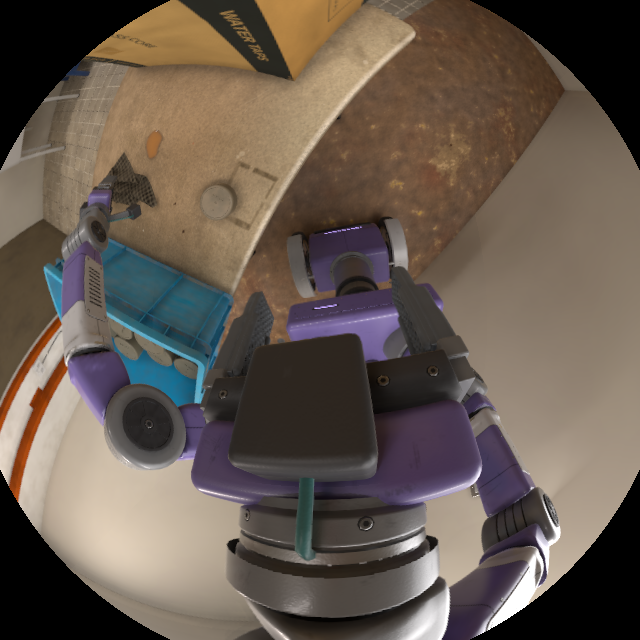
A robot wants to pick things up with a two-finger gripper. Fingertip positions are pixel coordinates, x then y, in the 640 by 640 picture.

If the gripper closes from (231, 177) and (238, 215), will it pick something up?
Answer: No

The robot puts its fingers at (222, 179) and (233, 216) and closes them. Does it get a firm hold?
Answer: Yes

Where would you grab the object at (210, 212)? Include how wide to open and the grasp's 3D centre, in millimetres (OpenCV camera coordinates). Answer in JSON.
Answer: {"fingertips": [[214, 182], [226, 218]], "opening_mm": 90, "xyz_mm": [-216, -258, 376]}

